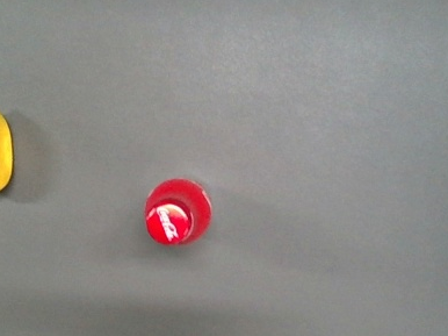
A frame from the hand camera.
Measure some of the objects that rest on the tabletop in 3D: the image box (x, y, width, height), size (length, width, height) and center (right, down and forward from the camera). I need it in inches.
1. red bottle: [145, 179, 66, 66]; [1.5, 1.5, 7.1]; [-1.2, 1.1, 13.9] in

